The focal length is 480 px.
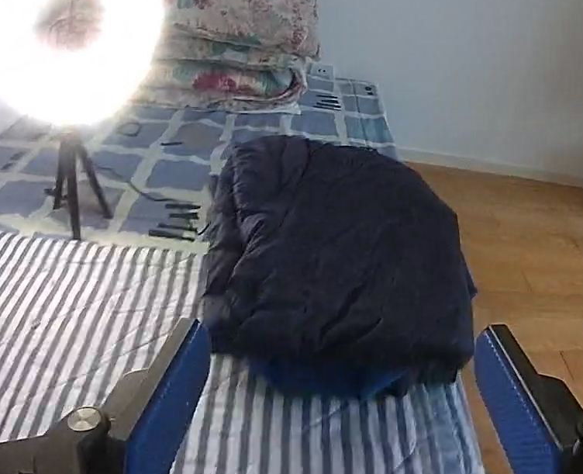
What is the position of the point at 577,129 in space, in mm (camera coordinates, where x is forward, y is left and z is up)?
(1714, -1202, 441)

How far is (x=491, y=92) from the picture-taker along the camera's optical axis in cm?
166.3

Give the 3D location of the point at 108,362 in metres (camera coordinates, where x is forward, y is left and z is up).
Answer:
(0.567, 0.236, -0.163)

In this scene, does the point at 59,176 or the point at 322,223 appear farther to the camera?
the point at 59,176

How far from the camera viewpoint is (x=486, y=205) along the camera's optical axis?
1631 millimetres

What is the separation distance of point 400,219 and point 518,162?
1536mm

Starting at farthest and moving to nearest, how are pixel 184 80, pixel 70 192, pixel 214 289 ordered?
pixel 184 80 → pixel 70 192 → pixel 214 289

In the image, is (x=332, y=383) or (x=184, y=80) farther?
(x=184, y=80)

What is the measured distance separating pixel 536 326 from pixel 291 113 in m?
0.875

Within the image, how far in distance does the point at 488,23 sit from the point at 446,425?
1.489 metres

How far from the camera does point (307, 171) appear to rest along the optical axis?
60.7 centimetres

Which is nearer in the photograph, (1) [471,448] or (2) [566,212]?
(1) [471,448]

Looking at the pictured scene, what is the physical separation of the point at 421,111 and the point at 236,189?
1364 millimetres

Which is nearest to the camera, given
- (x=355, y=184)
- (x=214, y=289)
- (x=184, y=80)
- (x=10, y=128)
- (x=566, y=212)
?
(x=214, y=289)

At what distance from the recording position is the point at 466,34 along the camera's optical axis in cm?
153.5

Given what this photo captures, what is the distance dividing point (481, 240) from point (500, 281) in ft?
0.639

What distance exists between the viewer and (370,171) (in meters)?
0.634

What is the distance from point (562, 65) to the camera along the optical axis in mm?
1558

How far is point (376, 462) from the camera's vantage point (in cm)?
48.1

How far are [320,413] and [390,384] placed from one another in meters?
0.091

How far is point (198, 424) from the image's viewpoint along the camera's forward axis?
50.6cm

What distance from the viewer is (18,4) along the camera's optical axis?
22.27 inches

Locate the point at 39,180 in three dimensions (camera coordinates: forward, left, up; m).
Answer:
(0.857, 0.510, 0.103)
